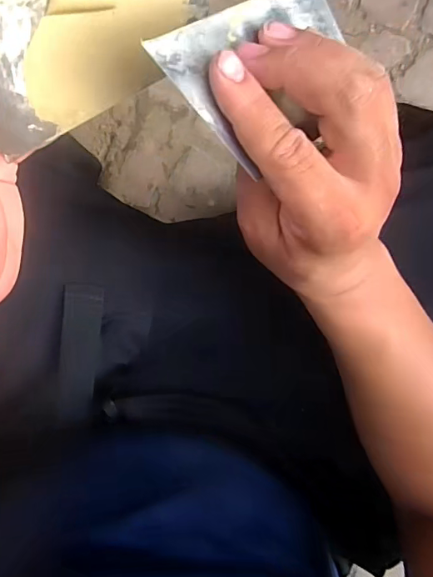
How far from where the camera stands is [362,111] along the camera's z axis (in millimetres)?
196

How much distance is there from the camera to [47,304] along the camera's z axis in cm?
40.1

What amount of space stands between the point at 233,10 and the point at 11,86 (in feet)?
0.364

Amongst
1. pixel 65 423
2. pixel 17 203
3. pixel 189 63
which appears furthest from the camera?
pixel 65 423

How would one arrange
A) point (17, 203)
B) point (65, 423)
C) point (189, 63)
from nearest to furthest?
point (189, 63)
point (17, 203)
point (65, 423)

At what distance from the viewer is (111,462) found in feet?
1.334

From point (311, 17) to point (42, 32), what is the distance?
0.451 feet

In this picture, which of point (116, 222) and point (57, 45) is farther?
point (116, 222)

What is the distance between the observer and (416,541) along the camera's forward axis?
0.374m

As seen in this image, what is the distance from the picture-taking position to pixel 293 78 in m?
0.196

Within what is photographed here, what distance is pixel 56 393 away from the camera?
403 mm

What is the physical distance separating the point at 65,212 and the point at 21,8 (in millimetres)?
219

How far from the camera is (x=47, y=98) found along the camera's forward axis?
0.737 feet

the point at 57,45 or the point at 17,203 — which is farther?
the point at 17,203

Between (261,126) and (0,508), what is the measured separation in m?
0.359

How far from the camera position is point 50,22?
0.201 metres

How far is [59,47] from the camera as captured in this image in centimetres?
21.1

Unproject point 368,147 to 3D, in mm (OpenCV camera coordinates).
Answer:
(65, -62, 207)

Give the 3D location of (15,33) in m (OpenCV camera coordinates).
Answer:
(-0.090, -0.114, 0.197)

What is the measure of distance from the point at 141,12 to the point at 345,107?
0.111 m

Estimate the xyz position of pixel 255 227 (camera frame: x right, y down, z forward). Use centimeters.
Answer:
(1.9, -3.4, 25.5)

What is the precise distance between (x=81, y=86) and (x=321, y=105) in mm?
120
